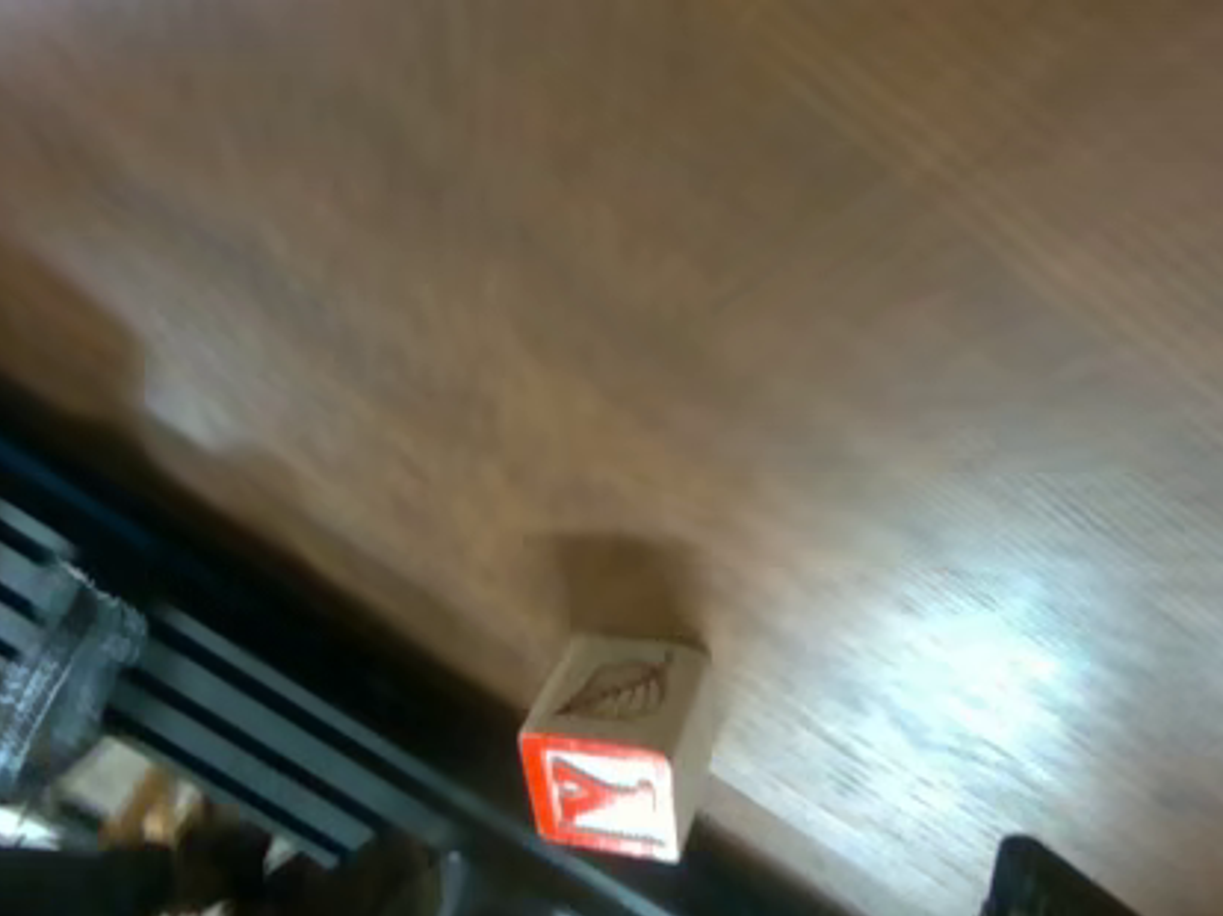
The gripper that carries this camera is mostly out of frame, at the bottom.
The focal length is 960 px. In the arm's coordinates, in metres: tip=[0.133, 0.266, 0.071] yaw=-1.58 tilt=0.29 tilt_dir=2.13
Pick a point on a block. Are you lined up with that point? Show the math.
Block: pixel (615, 734)
Where the gripper would land: (826, 468)
Offset right in the picture ≈ -0.032 m
Offset up in the picture ≈ -0.045 m
Picture right, in the arm's axes = (cos(yaw), sin(yaw)) = (cos(-1.58), sin(-1.58)) = (-0.009, -1.000)
Picture up, in the arm's axes = (-sin(yaw), cos(yaw)) = (1.000, -0.009)
Move = offset right × picture right + offset up × picture up = -0.032 × (-0.009, -1.000) + (-0.045) × (1.000, -0.009) = (-0.045, 0.032) m
Goal = tip + move = (0.133, 0.266) + (-0.045, 0.032) = (0.088, 0.298) m
Length of the move = √((-0.045)² + 0.032²) = 0.055 m
Lined up (within 0.02 m)? 0.055 ≥ 0.02, so no
